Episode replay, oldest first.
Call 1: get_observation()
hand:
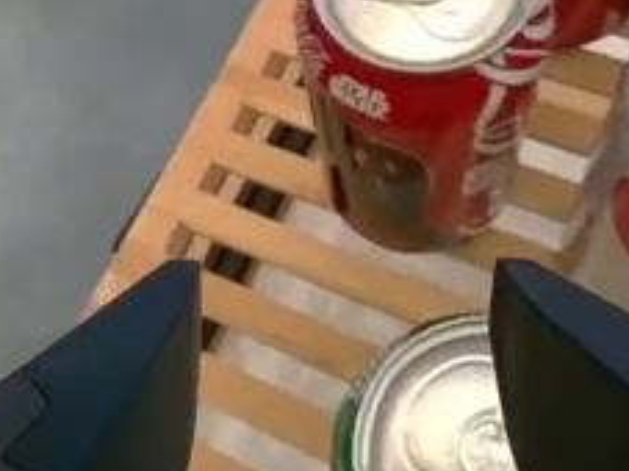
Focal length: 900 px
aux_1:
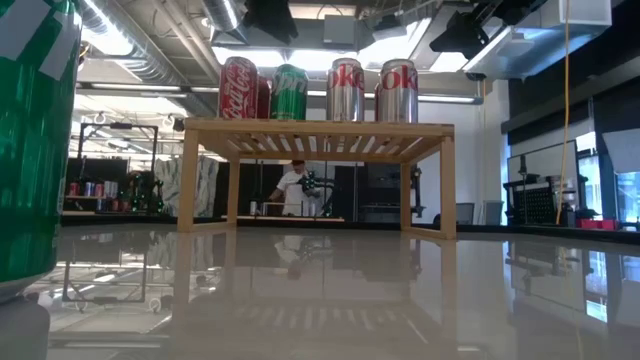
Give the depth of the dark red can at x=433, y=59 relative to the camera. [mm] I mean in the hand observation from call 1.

Estimated at 210mm.

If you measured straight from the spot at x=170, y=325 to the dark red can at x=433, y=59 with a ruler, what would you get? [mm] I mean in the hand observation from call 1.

Around 142mm.

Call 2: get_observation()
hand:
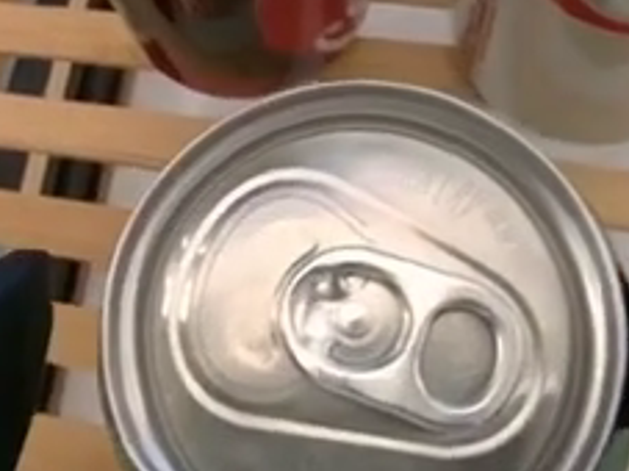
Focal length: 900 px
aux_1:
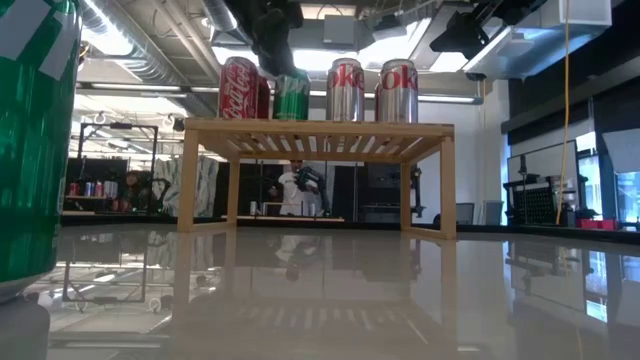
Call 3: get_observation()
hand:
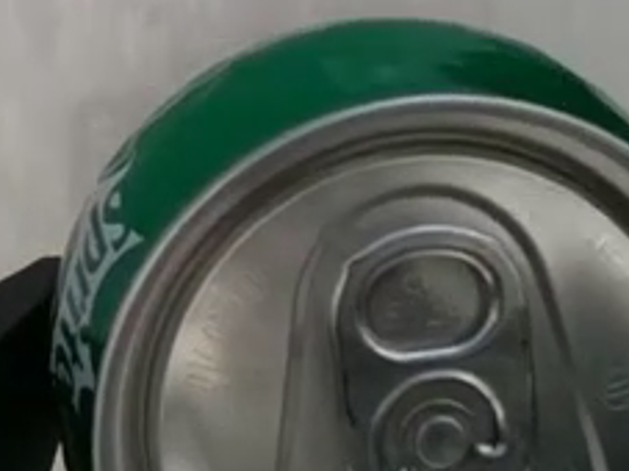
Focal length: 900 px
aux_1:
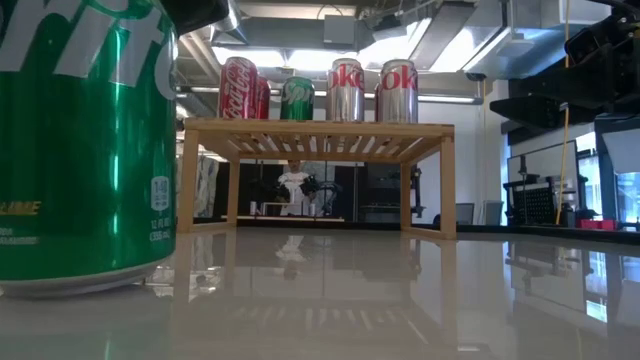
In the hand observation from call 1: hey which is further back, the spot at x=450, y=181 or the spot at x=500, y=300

The more distant is the spot at x=450, y=181.

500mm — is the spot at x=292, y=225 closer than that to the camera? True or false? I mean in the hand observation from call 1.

True.

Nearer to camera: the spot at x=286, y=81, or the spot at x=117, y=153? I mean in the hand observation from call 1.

Pretty sure it's the spot at x=286, y=81.

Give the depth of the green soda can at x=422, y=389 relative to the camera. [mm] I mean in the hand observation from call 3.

Close to 71mm.

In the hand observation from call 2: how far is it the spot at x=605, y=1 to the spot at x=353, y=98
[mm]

roughly 67mm

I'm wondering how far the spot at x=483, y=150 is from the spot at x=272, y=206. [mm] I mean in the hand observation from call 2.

Best guess: 24mm.

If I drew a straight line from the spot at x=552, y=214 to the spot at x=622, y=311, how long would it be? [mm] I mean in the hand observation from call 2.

~12mm

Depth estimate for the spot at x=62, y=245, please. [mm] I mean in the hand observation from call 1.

Estimated at 1429mm.

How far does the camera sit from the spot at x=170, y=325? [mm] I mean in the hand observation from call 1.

84mm or so.

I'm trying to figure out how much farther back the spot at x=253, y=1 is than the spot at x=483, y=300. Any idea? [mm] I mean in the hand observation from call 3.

by 117mm

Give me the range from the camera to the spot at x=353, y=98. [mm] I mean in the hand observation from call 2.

Looks like 104mm.

